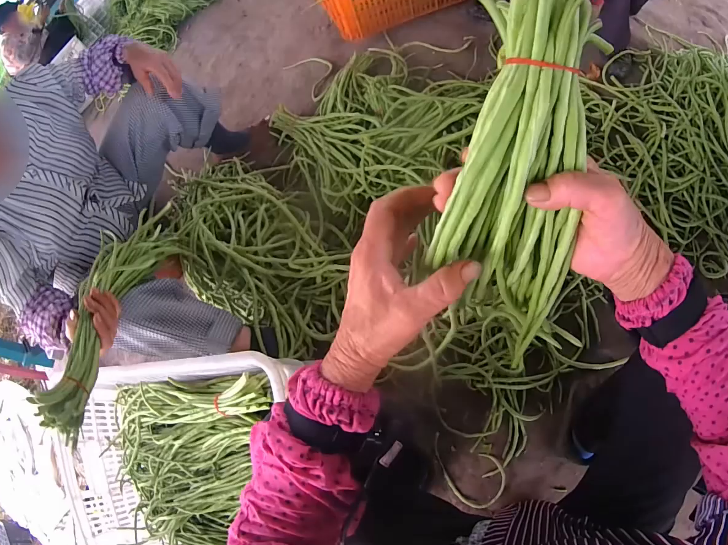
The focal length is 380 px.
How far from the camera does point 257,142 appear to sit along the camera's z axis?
37.02 inches

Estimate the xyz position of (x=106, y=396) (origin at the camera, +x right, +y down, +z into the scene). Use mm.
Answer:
(-580, 282, 666)

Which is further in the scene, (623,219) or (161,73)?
(161,73)

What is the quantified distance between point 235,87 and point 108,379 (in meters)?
0.969

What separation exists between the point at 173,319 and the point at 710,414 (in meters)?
0.718

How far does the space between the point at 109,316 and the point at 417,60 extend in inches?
36.88

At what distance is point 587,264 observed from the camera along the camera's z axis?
0.236 metres

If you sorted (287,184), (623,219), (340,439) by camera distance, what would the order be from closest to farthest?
(623,219) < (340,439) < (287,184)

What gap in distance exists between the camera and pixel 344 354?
26.1 centimetres

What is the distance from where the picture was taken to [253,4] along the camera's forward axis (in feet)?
3.931

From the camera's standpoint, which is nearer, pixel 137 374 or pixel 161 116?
pixel 137 374

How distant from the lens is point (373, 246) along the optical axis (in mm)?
255

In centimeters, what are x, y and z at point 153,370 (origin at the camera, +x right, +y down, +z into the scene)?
(-35.6, 16.7, 54.8)

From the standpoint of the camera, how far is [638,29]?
72.5cm

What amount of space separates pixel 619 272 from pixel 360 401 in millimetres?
210

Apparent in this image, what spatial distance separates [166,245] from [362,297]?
519 millimetres

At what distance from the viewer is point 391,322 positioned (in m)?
0.243

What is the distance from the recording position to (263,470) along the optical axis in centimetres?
27.5

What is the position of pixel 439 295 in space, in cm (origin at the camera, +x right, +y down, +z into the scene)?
(4.7, 1.5, 23.6)

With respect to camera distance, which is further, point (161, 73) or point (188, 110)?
point (188, 110)

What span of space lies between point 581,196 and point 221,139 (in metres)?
0.931

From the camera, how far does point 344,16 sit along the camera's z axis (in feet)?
2.854

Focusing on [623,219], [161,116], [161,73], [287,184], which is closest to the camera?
[623,219]
